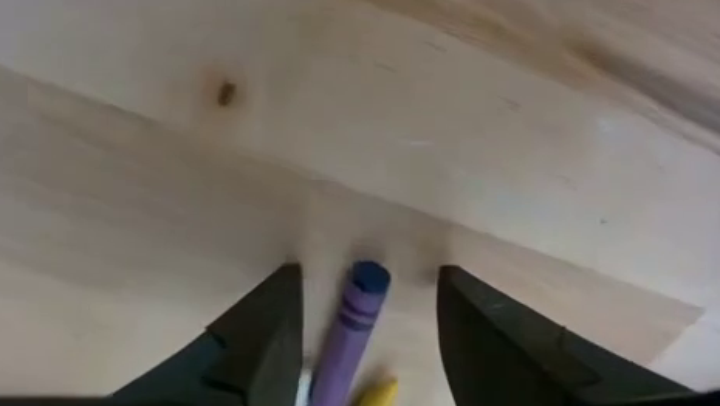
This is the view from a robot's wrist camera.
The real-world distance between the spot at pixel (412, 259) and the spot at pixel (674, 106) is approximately 5.8 cm.
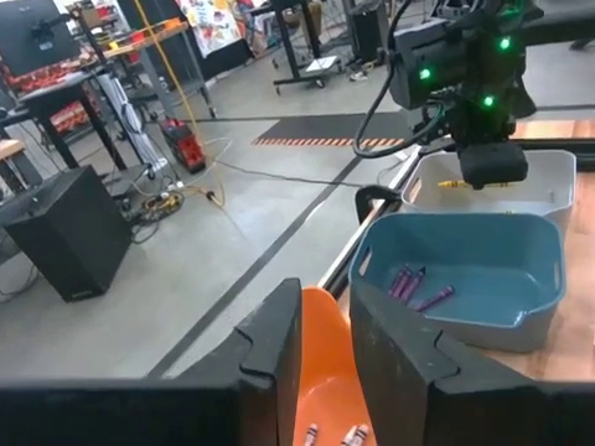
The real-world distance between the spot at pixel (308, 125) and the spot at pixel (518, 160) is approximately 317.1 cm.
